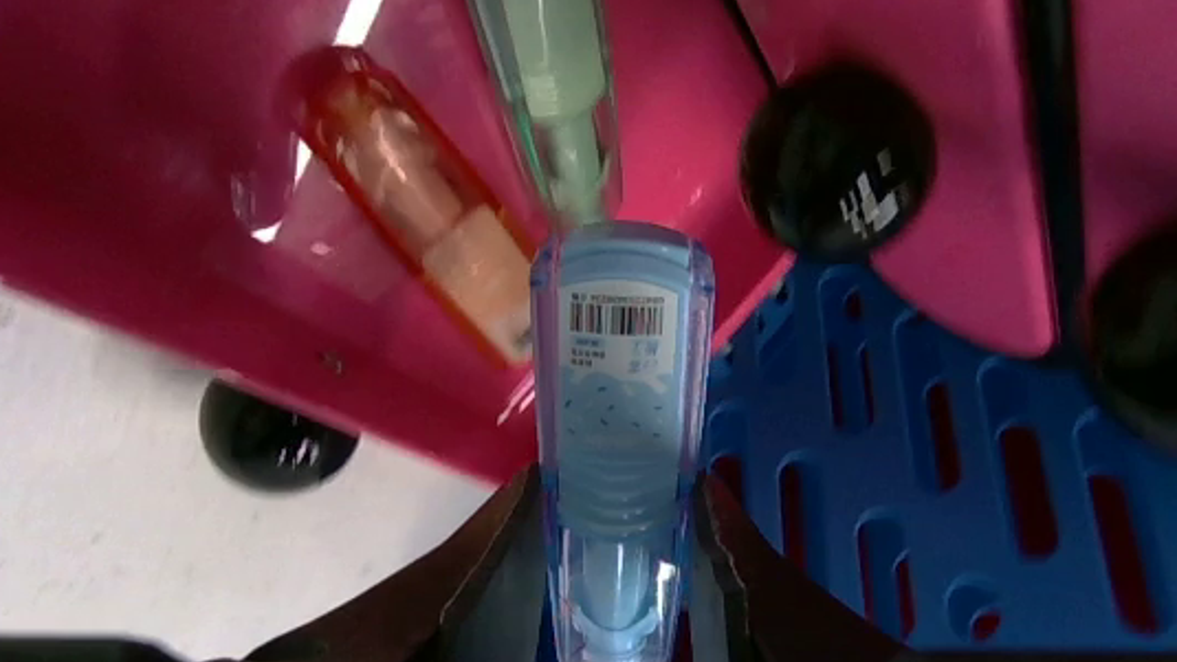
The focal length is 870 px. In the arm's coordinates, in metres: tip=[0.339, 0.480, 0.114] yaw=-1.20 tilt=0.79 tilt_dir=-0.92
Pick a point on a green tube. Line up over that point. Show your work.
Green tube: pixel (533, 18)
Going straight down, the gripper lands at: (617, 478)
Offset right in the picture ≈ 0.030 m, after correcting for the viewing angle (in raw pixels, the point is left of the landing spot)
Offset up in the picture ≈ 0.059 m
Picture right, in the arm's axes = (cos(yaw), sin(yaw)) = (cos(-1.20), sin(-1.20)) = (0.362, -0.932)
Picture up, in the arm's axes = (-sin(yaw), cos(yaw)) = (0.932, 0.362)
Move = offset right * picture right + offset up * picture up = 0.030 * (0.362, -0.932) + 0.059 * (0.932, 0.362) = (0.066, -0.007) m
Goal = tip + move = (0.339, 0.480) + (0.066, -0.007) = (0.405, 0.473) m
Length of the move = sqrt(0.066^2 + (-0.007)^2) = 0.066 m
Lined up before moving (within 0.02 m)? 0.066 >= 0.02, so no
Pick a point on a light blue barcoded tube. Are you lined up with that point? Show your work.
Light blue barcoded tube: pixel (614, 436)
Going straight down, the gripper lands at: (617, 478)
Offset right in the picture ≈ -0.005 m
Offset up in the picture ≈ 0.017 m
Picture right, in the arm's axes = (cos(yaw), sin(yaw)) = (cos(-1.20), sin(-1.20)) = (0.362, -0.932)
Picture up, in the arm's axes = (-sin(yaw), cos(yaw)) = (0.932, 0.362)
Move = offset right * picture right + offset up * picture up = -0.005 * (0.362, -0.932) + 0.017 * (0.932, 0.362) = (0.014, 0.011) m
Goal = tip + move = (0.339, 0.480) + (0.014, 0.011) = (0.353, 0.491) m
Length of the move = sqrt(0.014^2 + 0.011^2) = 0.018 m
Lined up (within 0.02 m)? 0.018 < 0.02, so yes
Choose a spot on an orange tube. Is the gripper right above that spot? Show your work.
Orange tube: pixel (401, 194)
Going straight down, the gripper lands at: (617, 478)
Offset right in the picture ≈ 0.001 m
Offset up in the picture ≈ 0.031 m
Picture right, in the arm's axes = (cos(yaw), sin(yaw)) = (cos(-1.20), sin(-1.20)) = (0.362, -0.932)
Picture up, in the arm's axes = (-sin(yaw), cos(yaw)) = (0.932, 0.362)
Move = offset right * picture right + offset up * picture up = 0.001 * (0.362, -0.932) + 0.031 * (0.932, 0.362) = (0.029, 0.010) m
Goal = tip + move = (0.339, 0.480) + (0.029, 0.010) = (0.368, 0.490) m
Length of the move = sqrt(0.029^2 + 0.010^2) = 0.031 m
Lined up (within 0.02 m)? 0.031 >= 0.02, so no
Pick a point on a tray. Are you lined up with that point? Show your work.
Tray: pixel (126, 84)
Going straight down, the gripper lands at: (617, 478)
Offset right in the picture ≈ -0.035 m
Offset up in the picture ≈ 0.056 m
Picture right, in the arm's axes = (cos(yaw), sin(yaw)) = (cos(-1.20), sin(-1.20)) = (0.362, -0.932)
Picture up, in the arm's axes = (-sin(yaw), cos(yaw)) = (0.932, 0.362)
Move = offset right * picture right + offset up * picture up = -0.035 * (0.362, -0.932) + 0.056 * (0.932, 0.362) = (0.040, 0.053) m
Goal = tip + move = (0.339, 0.480) + (0.040, 0.053) = (0.379, 0.533) m
Length of the move = sqrt(0.040^2 + 0.053^2) = 0.066 m
Lined up (within 0.02 m)? 0.066 >= 0.02, so no
